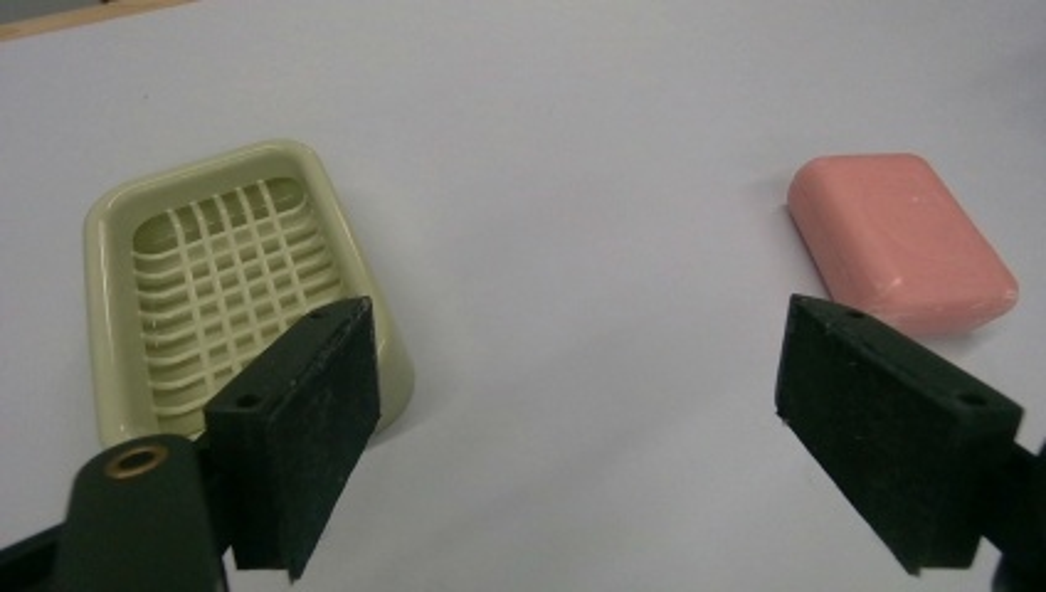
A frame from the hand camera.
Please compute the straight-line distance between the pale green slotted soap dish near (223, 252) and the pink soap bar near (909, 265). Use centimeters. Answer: Roughly 24.9cm.
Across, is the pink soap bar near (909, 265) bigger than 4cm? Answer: Yes.
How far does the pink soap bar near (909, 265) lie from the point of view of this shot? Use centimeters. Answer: It's about 18.7cm away.
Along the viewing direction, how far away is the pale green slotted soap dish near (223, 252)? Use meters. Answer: I'd say 0.200m.
